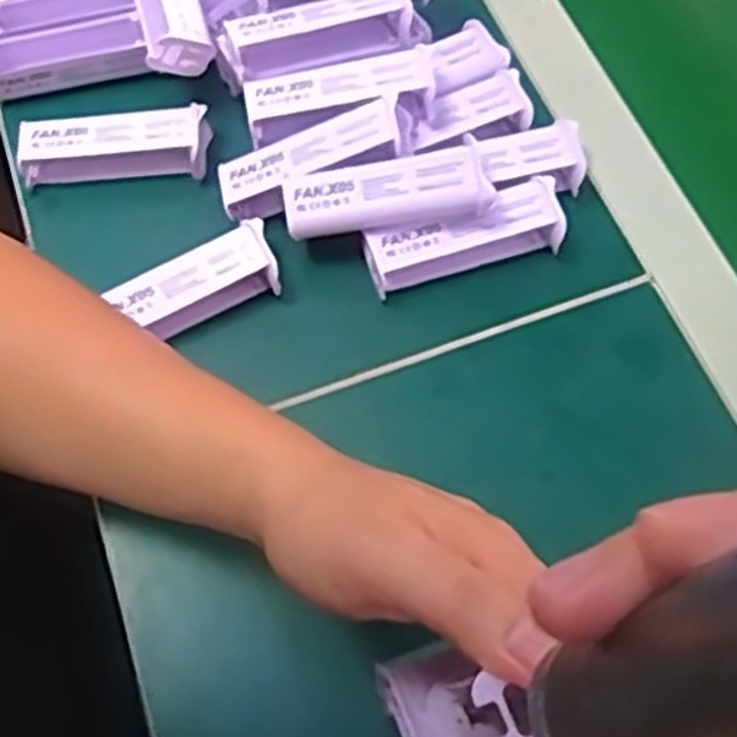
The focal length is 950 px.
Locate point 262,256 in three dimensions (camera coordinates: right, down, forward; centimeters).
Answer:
(-5.3, -5.6, 46.7)

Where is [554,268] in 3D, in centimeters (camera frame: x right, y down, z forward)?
(9.6, -5.4, 50.0)

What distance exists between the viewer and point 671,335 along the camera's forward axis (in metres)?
0.49

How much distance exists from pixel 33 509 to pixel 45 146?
0.19m

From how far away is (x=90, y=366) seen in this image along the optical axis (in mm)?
384

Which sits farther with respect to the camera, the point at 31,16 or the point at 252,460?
the point at 31,16

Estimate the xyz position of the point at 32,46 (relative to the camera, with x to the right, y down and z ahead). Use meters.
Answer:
(-0.194, -0.186, 0.520)

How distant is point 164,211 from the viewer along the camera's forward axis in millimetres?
510

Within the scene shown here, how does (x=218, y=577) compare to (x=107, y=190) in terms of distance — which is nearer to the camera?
(x=218, y=577)

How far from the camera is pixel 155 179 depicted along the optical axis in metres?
0.51

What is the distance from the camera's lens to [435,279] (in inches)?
19.49

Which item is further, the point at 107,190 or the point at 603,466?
the point at 107,190

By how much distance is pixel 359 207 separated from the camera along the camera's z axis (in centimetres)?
46.4

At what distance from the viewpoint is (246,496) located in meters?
0.35

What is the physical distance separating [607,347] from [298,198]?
17.1 centimetres

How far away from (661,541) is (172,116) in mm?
407

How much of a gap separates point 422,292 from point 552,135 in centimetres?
10.9

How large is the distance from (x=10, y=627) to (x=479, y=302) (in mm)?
266

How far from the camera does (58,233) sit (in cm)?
50.3

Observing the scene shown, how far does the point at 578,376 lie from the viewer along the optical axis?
480 mm

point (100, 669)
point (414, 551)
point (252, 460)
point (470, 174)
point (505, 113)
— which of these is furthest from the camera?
point (505, 113)

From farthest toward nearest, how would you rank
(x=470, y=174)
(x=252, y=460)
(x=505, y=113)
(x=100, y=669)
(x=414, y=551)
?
(x=505, y=113)
(x=470, y=174)
(x=100, y=669)
(x=252, y=460)
(x=414, y=551)
